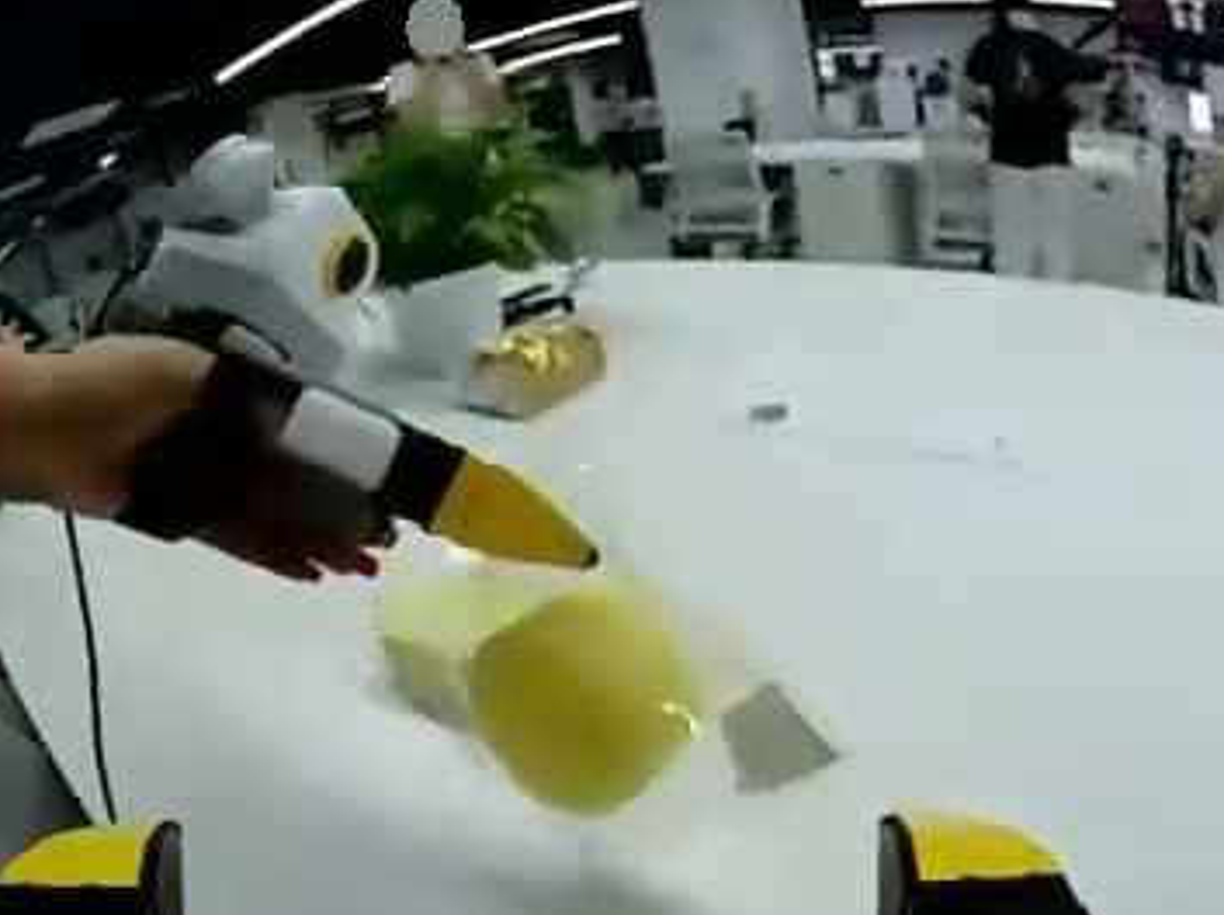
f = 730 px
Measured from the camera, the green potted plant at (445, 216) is 81 centimetres away.
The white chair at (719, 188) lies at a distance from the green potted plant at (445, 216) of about 289 centimetres.
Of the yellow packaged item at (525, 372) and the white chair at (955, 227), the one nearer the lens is the yellow packaged item.
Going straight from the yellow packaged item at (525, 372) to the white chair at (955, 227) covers 276 centimetres.
